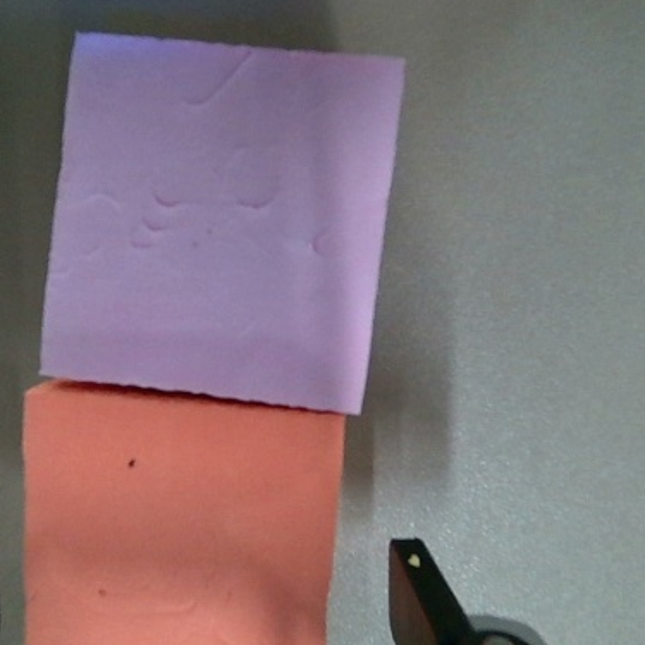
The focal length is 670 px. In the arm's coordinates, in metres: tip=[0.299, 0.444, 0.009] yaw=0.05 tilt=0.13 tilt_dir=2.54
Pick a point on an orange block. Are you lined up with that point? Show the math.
Orange block: pixel (179, 554)
Spot straight below the gripper: (194, 549)
Error right in the image ≈ 0.004 m
Error up in the image ≈ 0.016 m
Image right, in the arm's axes = (cos(yaw), sin(yaw)) = (cos(0.05), sin(0.05)) = (0.999, 0.050)
Image up, in the arm's axes = (-sin(yaw), cos(yaw)) = (-0.050, 0.999)
Move = error right × image right + error up × image up = 0.004 × (0.999, 0.050) + 0.016 × (-0.050, 0.999) = (0.003, 0.016) m
New position = tip + move = (0.299, 0.444) + (0.003, 0.016) = (0.302, 0.460) m
Length of the move = √(0.003² + 0.016²) = 0.016 m
Lined up (within 0.02 m)? 0.016 < 0.02, so yes
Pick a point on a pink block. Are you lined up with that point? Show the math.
Pink block: pixel (221, 245)
Spot straight below the gripper: (194, 549)
Error right in the image ≈ 0.013 m
Error up in the image ≈ 0.072 m
Image right, in the arm's axes = (cos(yaw), sin(yaw)) = (cos(0.05), sin(0.05)) = (0.999, 0.050)
Image up, in the arm's axes = (-sin(yaw), cos(yaw)) = (-0.050, 0.999)
Move = error right × image right + error up × image up = 0.013 × (0.999, 0.050) + 0.072 × (-0.050, 0.999) = (0.009, 0.073) m
New position = tip + move = (0.299, 0.444) + (0.009, 0.073) = (0.308, 0.517) m
Length of the move = √(0.009² + 0.073²) = 0.074 m
Lined up (within 0.02 m)? 0.074 ≥ 0.02, so no
